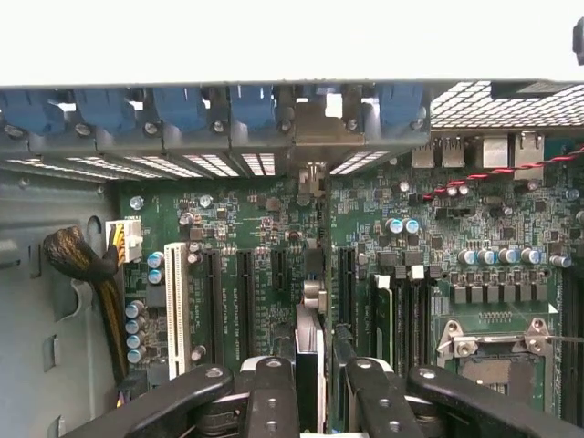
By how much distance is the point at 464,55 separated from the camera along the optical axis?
2.72 inches

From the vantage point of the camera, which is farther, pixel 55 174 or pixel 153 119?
pixel 55 174

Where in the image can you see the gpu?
[310, 340]

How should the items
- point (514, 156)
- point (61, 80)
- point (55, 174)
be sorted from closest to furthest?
1. point (61, 80)
2. point (55, 174)
3. point (514, 156)

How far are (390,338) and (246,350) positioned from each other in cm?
8.6

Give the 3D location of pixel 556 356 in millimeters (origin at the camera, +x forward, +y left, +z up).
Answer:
(228, -171, -85)

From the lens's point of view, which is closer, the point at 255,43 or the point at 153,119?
the point at 255,43

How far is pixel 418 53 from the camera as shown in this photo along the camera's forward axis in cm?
6.9

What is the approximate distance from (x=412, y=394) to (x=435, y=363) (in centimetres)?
14.9

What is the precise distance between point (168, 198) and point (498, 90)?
0.179m

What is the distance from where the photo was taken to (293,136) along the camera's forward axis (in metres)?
0.111

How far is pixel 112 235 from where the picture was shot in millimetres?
189

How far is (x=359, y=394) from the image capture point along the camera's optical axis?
3.49 inches

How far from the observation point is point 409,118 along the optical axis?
104mm

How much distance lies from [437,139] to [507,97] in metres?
0.116

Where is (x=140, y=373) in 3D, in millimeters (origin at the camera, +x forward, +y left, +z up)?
(214, 90, -90)

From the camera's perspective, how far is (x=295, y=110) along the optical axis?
109 millimetres

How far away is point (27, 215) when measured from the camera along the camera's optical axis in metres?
0.147
